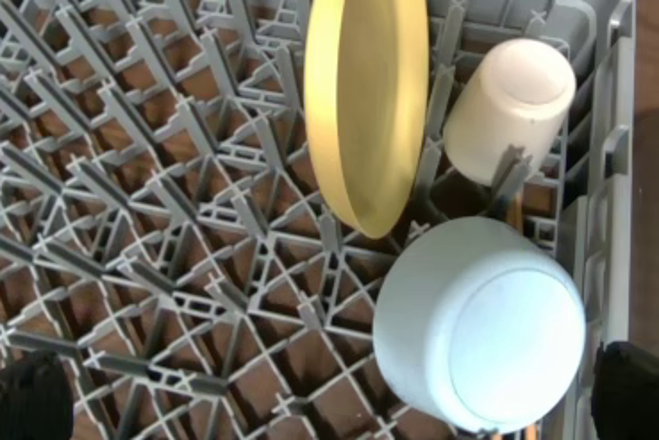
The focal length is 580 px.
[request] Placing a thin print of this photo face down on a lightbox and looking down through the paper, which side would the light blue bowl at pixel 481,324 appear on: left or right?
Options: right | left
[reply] left
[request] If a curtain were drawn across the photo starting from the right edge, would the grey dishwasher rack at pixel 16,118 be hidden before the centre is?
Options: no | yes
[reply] no
